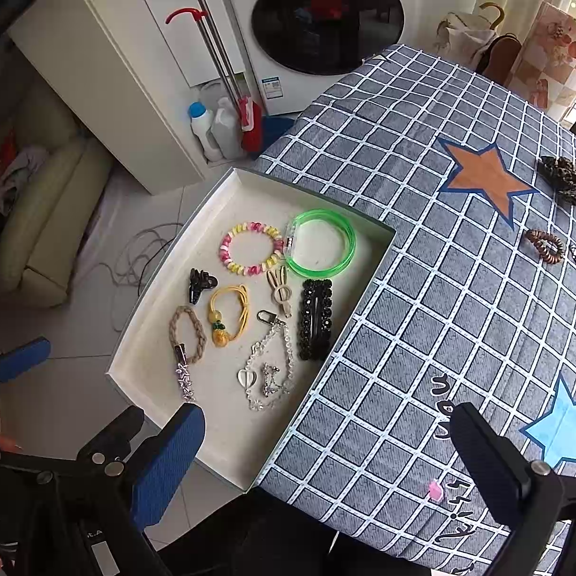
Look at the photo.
[request] Does hugging the right side of the frame give more or less clearance from the light blue star at [556, 430] than hugging the left side?
[reply] Less
[request] Trimming one side off the image so that the orange star at [482, 174] stays in, which side goes, the left or right?
[reply] Left
[request] To place a cup beside the orange star at [482, 174] on the side away from the black beaded clip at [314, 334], should it go left or right of the orange star at [482, 174] in the image?
[reply] Right
[request] If a caption for this image read 'the light blue star at [556, 430] is on the left, the black beaded clip is on the right', would the caption contain an error?
[reply] Yes
[request] After turning the picture upside down, would the black beaded clip end up nearer the bottom edge than the orange star at [482, 174]?
[reply] No
[request] Which is safer from a crop that removes the bottom part of the photo, the black beaded clip or the light blue star at [556, 430]?
[reply] The black beaded clip
